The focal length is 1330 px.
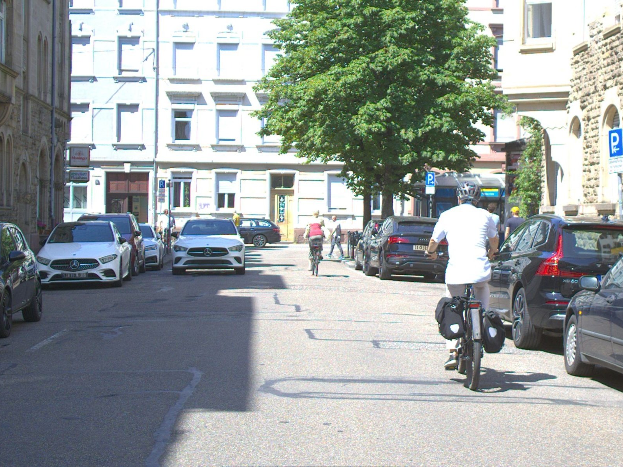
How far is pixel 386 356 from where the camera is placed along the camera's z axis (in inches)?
563

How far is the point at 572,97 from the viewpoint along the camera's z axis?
32.0 meters

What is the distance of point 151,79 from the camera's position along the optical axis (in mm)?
71252

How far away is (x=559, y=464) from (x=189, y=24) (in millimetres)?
64780

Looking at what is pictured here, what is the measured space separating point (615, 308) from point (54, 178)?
38.2 metres

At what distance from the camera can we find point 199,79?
7137cm

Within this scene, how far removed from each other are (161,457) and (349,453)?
1.19 meters

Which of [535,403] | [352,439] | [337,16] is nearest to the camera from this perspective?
[352,439]

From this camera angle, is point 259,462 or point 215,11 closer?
point 259,462

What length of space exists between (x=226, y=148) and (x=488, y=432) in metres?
62.6

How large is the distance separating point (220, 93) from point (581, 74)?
41.4 m

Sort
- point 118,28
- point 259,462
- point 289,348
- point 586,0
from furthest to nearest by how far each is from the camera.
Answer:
1. point 118,28
2. point 586,0
3. point 289,348
4. point 259,462

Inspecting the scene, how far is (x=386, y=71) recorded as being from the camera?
143ft

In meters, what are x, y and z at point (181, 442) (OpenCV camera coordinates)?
(-0.87, 1.38, 8.88)

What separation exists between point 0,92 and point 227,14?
124 feet

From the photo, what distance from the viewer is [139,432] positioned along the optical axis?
9217 millimetres

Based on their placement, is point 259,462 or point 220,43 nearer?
point 259,462

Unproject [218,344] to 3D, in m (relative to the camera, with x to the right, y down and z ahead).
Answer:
(-1.08, 1.27, 15.36)

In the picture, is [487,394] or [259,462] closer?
[259,462]

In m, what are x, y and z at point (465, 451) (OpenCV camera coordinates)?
(1.01, 1.42, 8.74)

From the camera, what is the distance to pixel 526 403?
36.3ft

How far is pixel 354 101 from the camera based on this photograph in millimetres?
42589

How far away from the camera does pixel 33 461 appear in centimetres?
815
